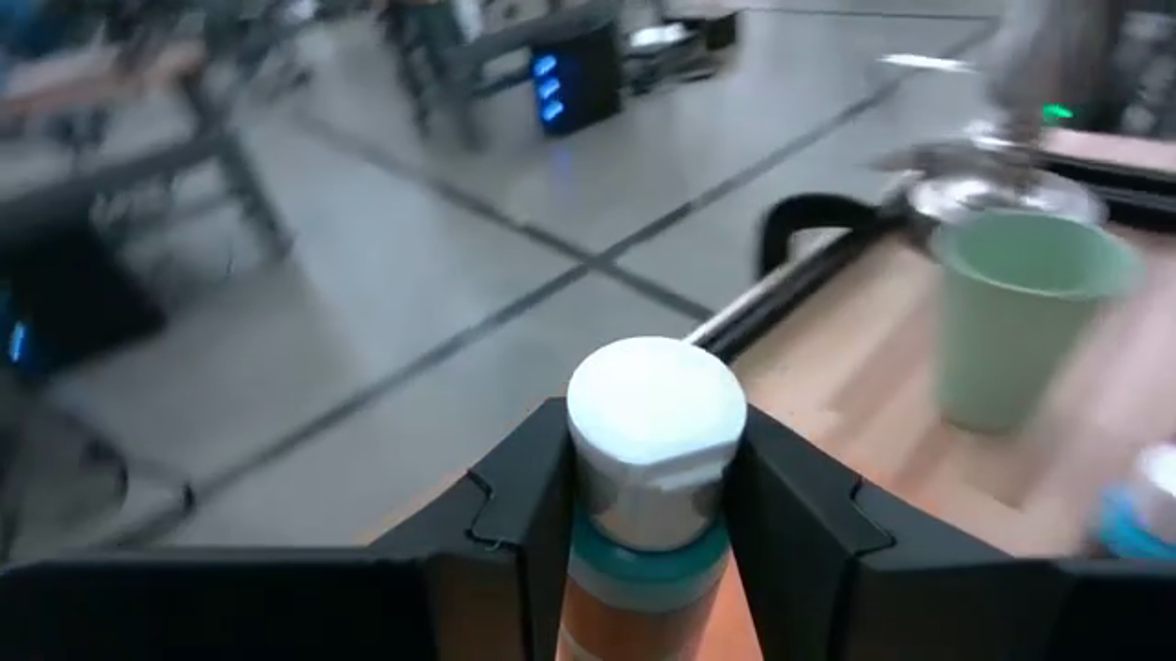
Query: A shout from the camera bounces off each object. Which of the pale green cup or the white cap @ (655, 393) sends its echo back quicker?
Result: The white cap
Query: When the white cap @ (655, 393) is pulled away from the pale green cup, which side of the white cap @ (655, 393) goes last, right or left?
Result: Right
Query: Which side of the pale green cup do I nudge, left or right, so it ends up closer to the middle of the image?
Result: Right
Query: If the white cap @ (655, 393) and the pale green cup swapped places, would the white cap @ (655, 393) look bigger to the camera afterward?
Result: No
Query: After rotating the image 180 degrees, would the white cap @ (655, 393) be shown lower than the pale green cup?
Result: No
